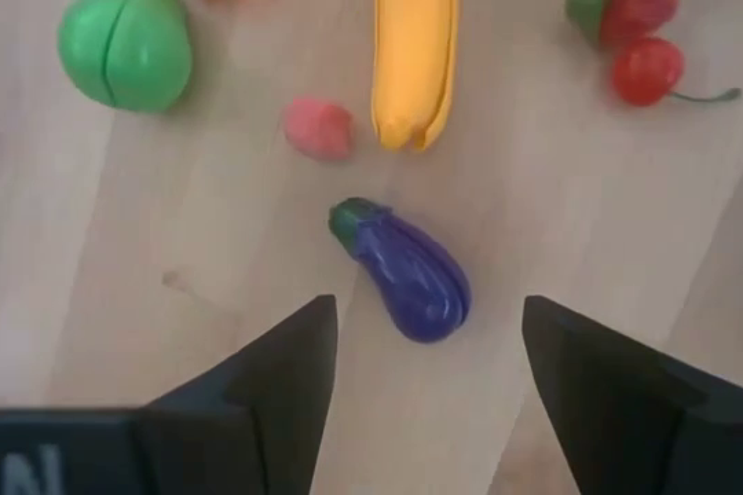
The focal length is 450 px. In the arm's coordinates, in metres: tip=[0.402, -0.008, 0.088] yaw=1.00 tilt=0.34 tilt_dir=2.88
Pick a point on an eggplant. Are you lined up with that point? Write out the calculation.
Eggplant: at (418, 277)
Going straight down, the gripper lands at: (426, 285)
Gap right in the picture ≈ -0.003 m
Gap up in the picture ≈ 0.003 m
Picture right, in the arm's axes = (cos(yaw), sin(yaw)) = (cos(1.00), sin(1.00)) = (0.540, 0.841)
Picture up, in the arm's axes = (-sin(yaw), cos(yaw)) = (-0.841, 0.540)
Move = gap right × picture right + gap up × picture up = -0.003 × (0.540, 0.841) + 0.003 × (-0.841, 0.540) = (-0.004, -0.001) m
New position = tip + move = (0.402, -0.008) + (-0.004, -0.001) = (0.398, -0.009) m
Distance to move = √((-0.004)² + (-0.001)²) = 0.004 m
Lined up (within 0.02 m)? 0.004 < 0.02, so yes
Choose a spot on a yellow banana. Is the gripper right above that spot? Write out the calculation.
Yellow banana: at (416, 22)
Going straight down, the gripper lands at: (426, 285)
Gap right in the picture ≈ -0.005 m
Gap up in the picture ≈ 0.102 m
Picture right, in the arm's axes = (cos(yaw), sin(yaw)) = (cos(1.00), sin(1.00)) = (0.540, 0.841)
Picture up, in the arm's axes = (-sin(yaw), cos(yaw)) = (-0.841, 0.540)
Move = gap right × picture right + gap up × picture up = -0.005 × (0.540, 0.841) + 0.102 × (-0.841, 0.540) = (-0.088, 0.051) m
New position = tip + move = (0.402, -0.008) + (-0.088, 0.051) = (0.314, 0.043) m
Distance to move = √((-0.088)² + 0.051²) = 0.102 m
Lined up (within 0.02 m)? 0.102 ≥ 0.02, so no
